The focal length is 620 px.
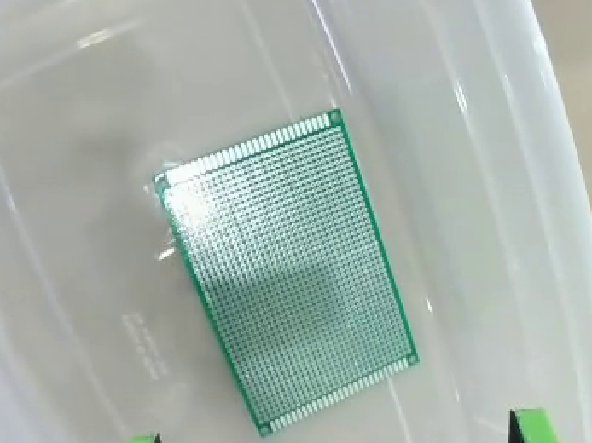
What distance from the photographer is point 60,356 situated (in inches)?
9.24

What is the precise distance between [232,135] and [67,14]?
0.082 meters

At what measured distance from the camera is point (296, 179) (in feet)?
0.781

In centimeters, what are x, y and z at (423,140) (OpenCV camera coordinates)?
(5.6, -3.6, 26.8)

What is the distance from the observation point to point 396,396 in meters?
0.277

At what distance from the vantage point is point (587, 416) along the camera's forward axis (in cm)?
20.7

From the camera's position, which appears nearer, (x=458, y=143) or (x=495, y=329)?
(x=458, y=143)

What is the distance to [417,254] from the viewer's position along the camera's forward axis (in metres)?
0.272

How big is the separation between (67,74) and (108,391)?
0.128 m

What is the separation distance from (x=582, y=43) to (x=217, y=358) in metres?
0.237

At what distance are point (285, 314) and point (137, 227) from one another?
2.69 inches

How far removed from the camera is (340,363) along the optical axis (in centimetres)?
25.7

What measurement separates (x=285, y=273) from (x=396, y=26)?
11.7 centimetres

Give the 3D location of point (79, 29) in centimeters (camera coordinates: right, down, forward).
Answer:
(-8.4, -7.5, 22.2)

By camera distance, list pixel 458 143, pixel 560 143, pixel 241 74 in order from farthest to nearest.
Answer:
pixel 241 74 → pixel 458 143 → pixel 560 143

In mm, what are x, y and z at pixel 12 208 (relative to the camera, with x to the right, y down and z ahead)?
(-110, -6, 224)

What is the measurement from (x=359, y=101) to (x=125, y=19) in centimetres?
10.1

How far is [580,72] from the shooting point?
288 millimetres

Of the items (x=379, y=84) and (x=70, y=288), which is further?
(x=379, y=84)

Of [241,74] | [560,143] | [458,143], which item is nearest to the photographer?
[560,143]

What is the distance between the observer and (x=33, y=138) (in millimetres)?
223

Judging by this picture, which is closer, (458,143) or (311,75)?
(458,143)

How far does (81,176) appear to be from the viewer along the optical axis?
0.752 feet
